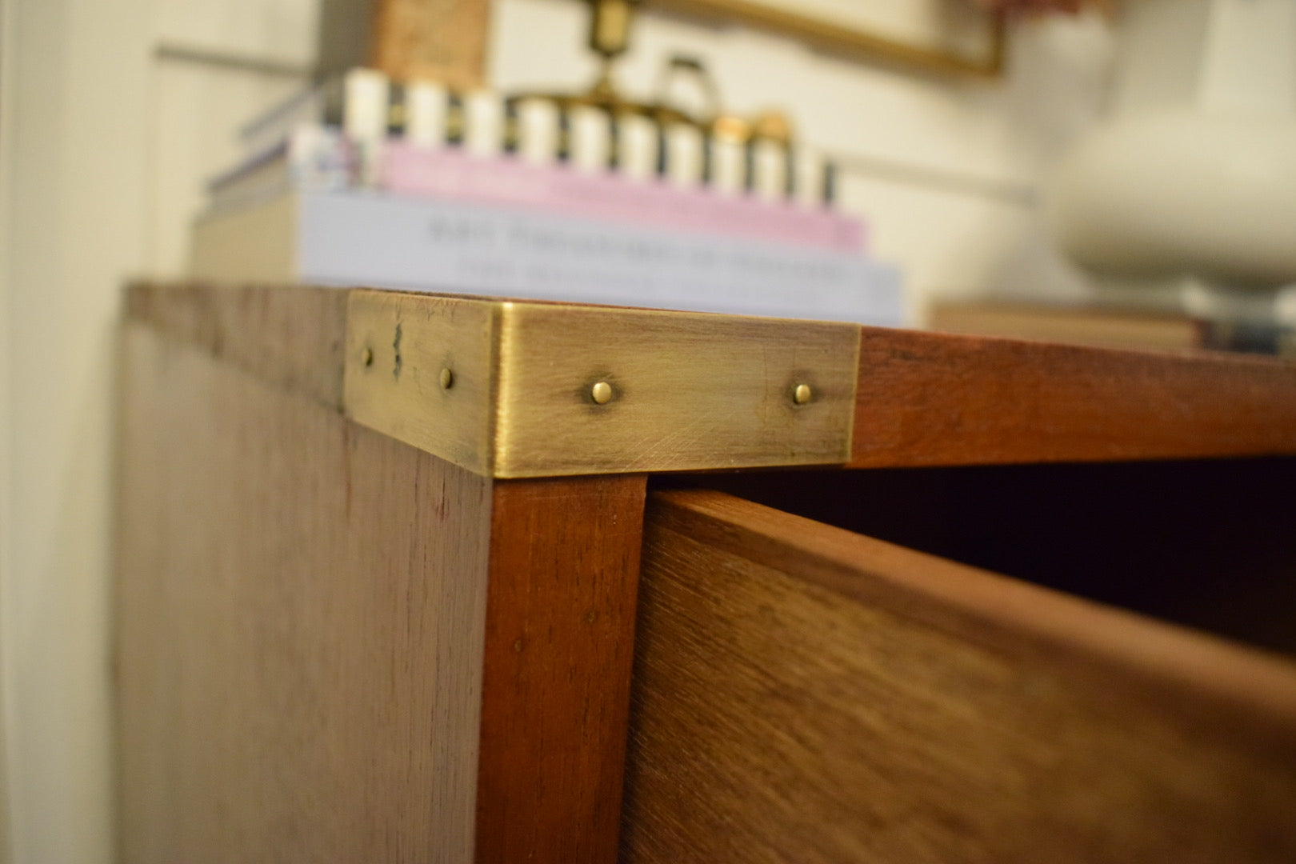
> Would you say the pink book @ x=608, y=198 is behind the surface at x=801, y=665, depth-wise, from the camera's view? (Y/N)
Y
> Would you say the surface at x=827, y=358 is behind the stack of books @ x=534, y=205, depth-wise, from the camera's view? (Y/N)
N
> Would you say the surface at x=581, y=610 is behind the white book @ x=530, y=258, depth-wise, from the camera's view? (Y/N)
N
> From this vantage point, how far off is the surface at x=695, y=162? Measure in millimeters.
About 624 mm.
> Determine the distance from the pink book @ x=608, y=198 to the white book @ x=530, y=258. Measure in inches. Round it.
Roughly 3 in.
